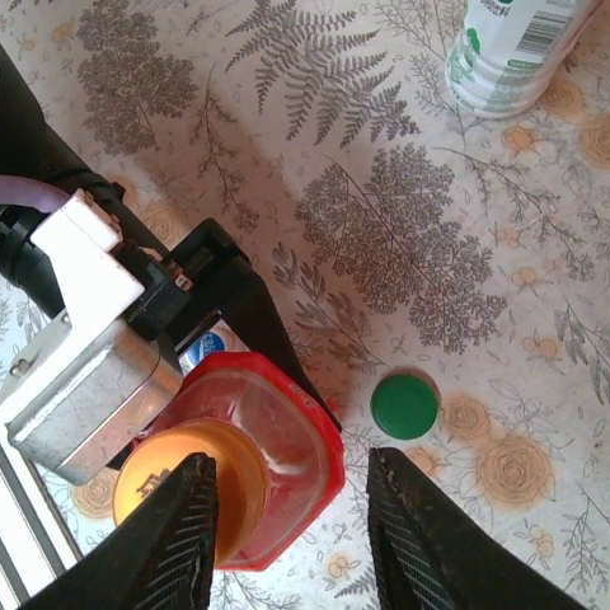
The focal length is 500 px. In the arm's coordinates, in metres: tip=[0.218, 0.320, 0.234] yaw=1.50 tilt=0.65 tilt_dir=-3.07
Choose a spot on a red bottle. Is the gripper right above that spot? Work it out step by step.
Red bottle: pixel (300, 433)
Going straight down, the gripper lands at: (309, 449)
Error right in the picture: about -0.002 m
Error up in the picture: about 0.005 m
Picture right, in the arm's axes = (cos(yaw), sin(yaw)) = (cos(1.50), sin(1.50)) = (0.071, 0.997)
Picture up, in the arm's axes = (-sin(yaw), cos(yaw)) = (-0.997, 0.071)
Move = error right * picture right + error up * picture up = -0.002 * (0.071, 0.997) + 0.005 * (-0.997, 0.071) = (-0.005, -0.002) m
Goal = tip + move = (0.218, 0.320) + (-0.005, -0.002) = (0.213, 0.318) m
Distance to move = sqrt((-0.005)^2 + (-0.002)^2) = 0.005 m
Lined up (within 0.02 m)? 0.005 < 0.02, so yes
